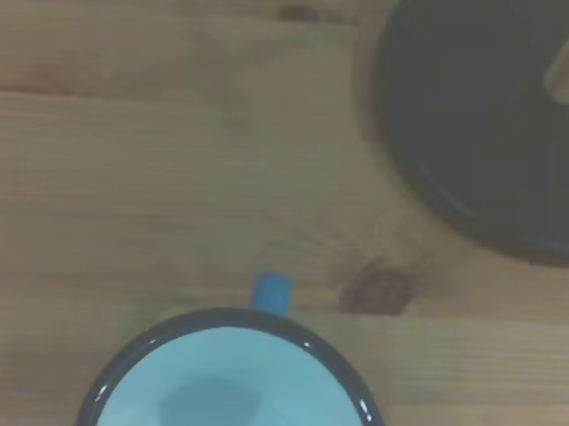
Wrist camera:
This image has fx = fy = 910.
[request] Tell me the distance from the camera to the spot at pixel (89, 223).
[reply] 37.3cm
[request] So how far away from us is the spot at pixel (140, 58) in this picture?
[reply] 40.6cm
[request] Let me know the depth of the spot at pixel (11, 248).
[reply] 36.6cm
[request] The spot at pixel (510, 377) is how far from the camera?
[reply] 36.4cm
